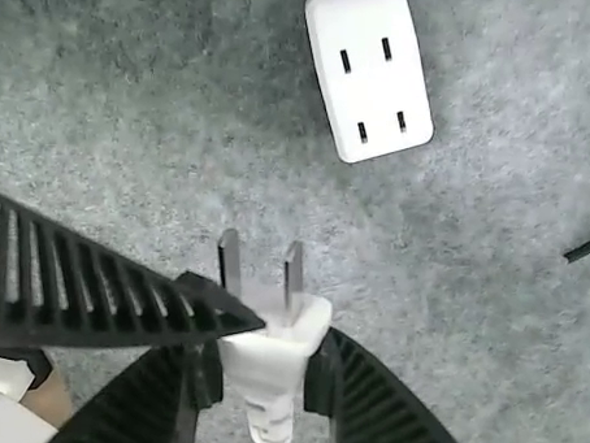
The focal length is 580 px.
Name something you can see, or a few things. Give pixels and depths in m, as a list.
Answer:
- white outlet socket (371,64): 0.169 m
- white two-prong plug (264,337): 0.105 m

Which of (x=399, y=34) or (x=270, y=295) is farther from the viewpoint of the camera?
(x=399, y=34)

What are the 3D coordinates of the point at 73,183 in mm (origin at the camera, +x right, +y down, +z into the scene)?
(-78, -13, 206)

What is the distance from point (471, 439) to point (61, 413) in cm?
17.7

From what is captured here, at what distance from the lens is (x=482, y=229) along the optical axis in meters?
0.210

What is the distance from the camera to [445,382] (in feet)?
0.787

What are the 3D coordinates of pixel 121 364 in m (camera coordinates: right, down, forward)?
(-0.071, 0.058, 0.237)

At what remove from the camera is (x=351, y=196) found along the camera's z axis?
0.677ft

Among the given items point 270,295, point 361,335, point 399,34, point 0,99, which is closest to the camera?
point 270,295

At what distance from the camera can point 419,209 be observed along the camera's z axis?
208 millimetres

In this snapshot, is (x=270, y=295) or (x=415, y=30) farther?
(x=415, y=30)

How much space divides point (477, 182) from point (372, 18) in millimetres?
71

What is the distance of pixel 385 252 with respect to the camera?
0.706 feet

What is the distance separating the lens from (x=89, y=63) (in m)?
0.189

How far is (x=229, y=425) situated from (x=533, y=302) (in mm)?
136

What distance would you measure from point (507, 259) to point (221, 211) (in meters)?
0.106

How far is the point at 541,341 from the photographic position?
0.753 ft

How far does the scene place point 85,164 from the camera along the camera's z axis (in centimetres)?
20.3
